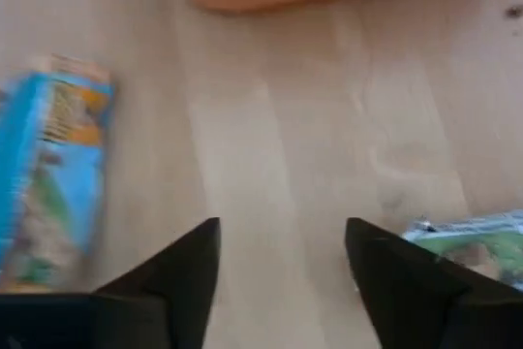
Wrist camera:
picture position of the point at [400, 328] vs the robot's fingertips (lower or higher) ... lower
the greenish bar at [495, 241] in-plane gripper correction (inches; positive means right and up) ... (4.4, -1.2)
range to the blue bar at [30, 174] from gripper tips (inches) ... 5.1
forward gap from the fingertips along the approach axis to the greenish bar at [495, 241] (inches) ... 1.6
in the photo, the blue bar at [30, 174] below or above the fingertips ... above
